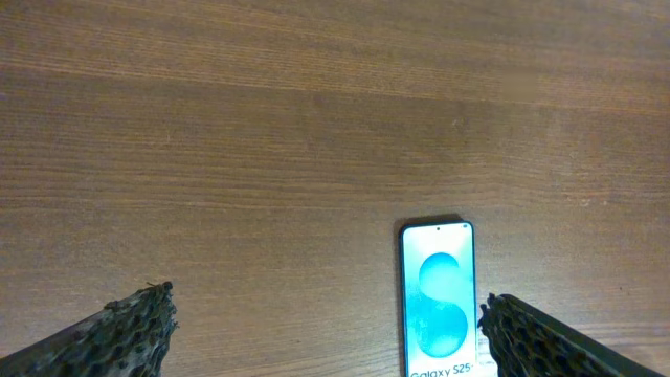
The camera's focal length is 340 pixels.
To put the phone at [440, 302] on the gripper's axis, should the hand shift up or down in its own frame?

down

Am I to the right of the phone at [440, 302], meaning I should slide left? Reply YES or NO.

NO

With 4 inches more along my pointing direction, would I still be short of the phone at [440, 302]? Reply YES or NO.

YES

